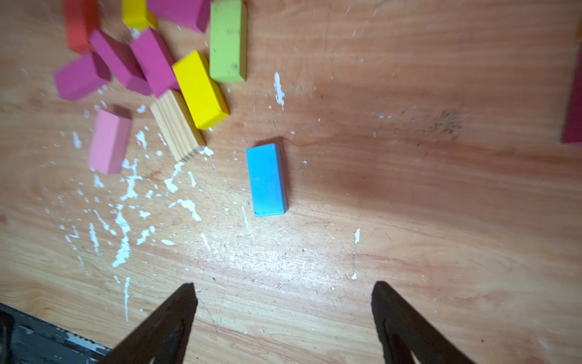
sideways and vertical correction to aim the gripper at the blue block at (267, 179), in mm?
left by 17, up by 8
Would the hand remain short of the blue block at (267, 179) following a 58 millimeters forward move along its axis? Reply YES or NO.
YES.
